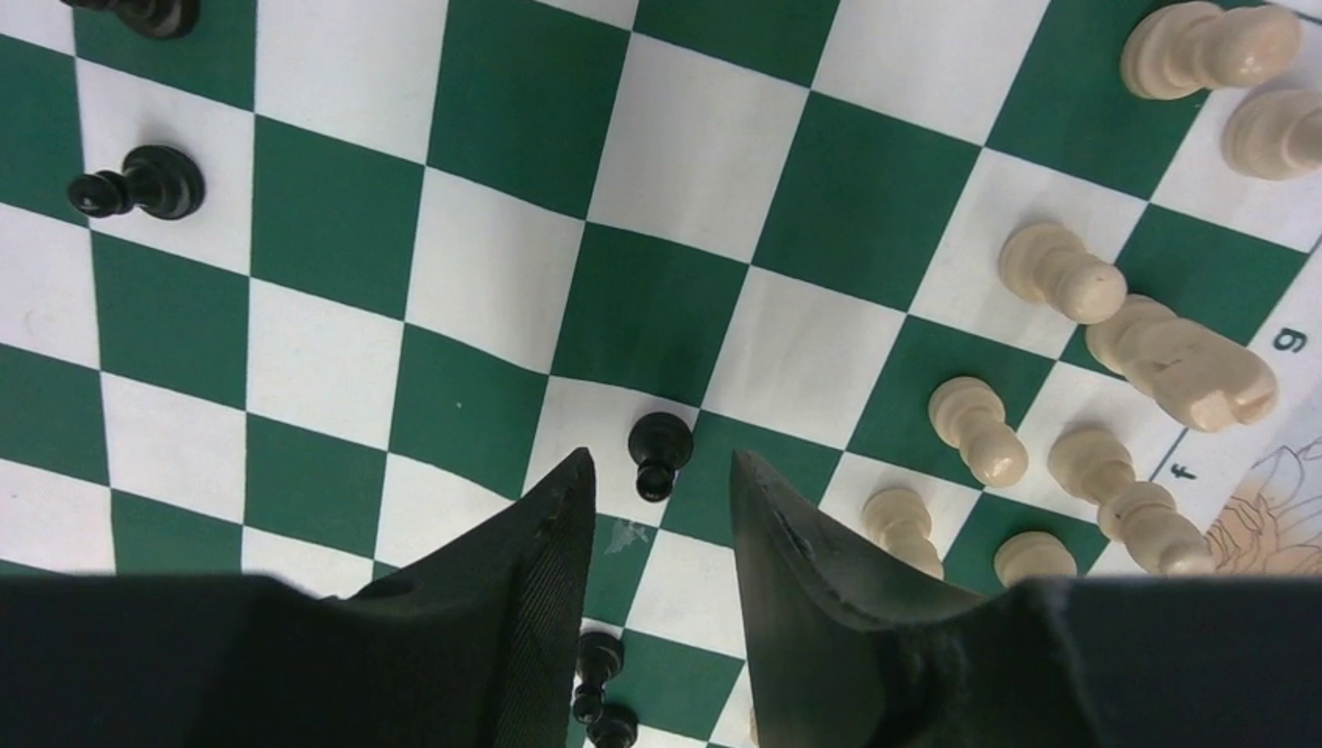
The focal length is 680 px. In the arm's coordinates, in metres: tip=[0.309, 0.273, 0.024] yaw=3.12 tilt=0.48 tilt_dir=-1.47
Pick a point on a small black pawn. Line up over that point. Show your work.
Small black pawn: pixel (158, 186)
Going straight down, the gripper lands at: (666, 442)
Gap right in the picture: about -0.106 m
Gap up in the picture: about 0.060 m
Picture right, in the arm's axes = (cos(yaw), sin(yaw)) = (cos(3.12), sin(3.12)) = (-1.000, 0.022)
Picture up, in the arm's axes = (-sin(yaw), cos(yaw)) = (-0.022, -1.000)
Move = gap right * picture right + gap up * picture up = -0.106 * (-1.000, 0.022) + 0.060 * (-0.022, -1.000) = (0.105, -0.062) m
Goal = tip + move = (0.309, 0.273) + (0.105, -0.062) = (0.414, 0.211) m
Distance to move = sqrt(0.105^2 + (-0.062)^2) = 0.122 m
Lined up before moving (within 0.02 m)? 0.122 >= 0.02, so no
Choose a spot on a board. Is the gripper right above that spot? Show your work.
Board: pixel (580, 214)
Going straight down, the gripper lands at: (666, 442)
Gap right in the picture: about -0.019 m
Gap up in the picture: about 0.053 m
Picture right, in the arm's axes = (cos(yaw), sin(yaw)) = (cos(3.12), sin(3.12)) = (-1.000, 0.022)
Picture up, in the arm's axes = (-sin(yaw), cos(yaw)) = (-0.022, -1.000)
Move = gap right * picture right + gap up * picture up = -0.019 * (-1.000, 0.022) + 0.053 * (-0.022, -1.000) = (0.018, -0.053) m
Goal = tip + move = (0.309, 0.273) + (0.018, -0.053) = (0.327, 0.220) m
Distance to move = sqrt(0.018^2 + (-0.053)^2) = 0.056 m
Lined up (within 0.02 m)? 0.056 >= 0.02, so no
